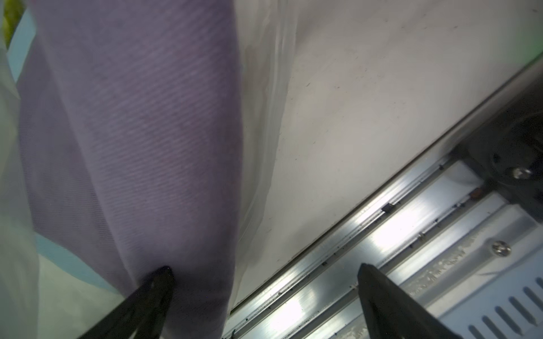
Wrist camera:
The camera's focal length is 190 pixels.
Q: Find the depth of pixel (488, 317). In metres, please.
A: 0.135 m
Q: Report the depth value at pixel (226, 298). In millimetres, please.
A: 108 mm
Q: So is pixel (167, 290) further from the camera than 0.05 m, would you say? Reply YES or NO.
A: YES
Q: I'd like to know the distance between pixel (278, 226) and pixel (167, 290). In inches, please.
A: 4.4 in
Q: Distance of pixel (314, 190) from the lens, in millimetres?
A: 179 mm
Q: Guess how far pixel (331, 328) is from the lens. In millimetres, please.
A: 160 mm
